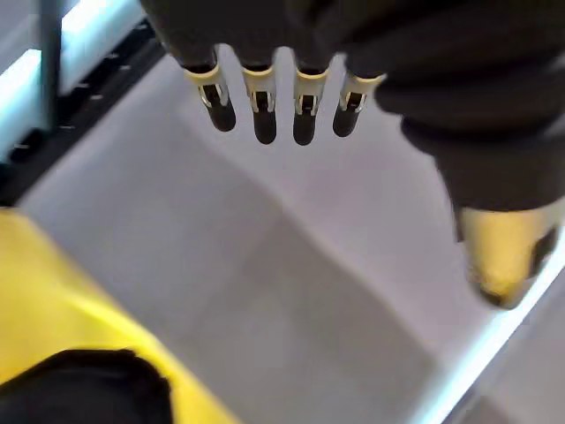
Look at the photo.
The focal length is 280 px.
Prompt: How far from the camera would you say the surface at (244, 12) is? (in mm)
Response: 88 millimetres

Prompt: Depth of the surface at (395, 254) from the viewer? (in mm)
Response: 637 millimetres

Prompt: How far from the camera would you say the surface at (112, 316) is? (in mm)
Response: 305 millimetres

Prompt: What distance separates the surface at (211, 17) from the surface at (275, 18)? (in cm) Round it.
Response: 2 centimetres

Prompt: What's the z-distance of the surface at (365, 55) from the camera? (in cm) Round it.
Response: 9 centimetres

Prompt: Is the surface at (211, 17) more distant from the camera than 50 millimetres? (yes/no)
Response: Yes

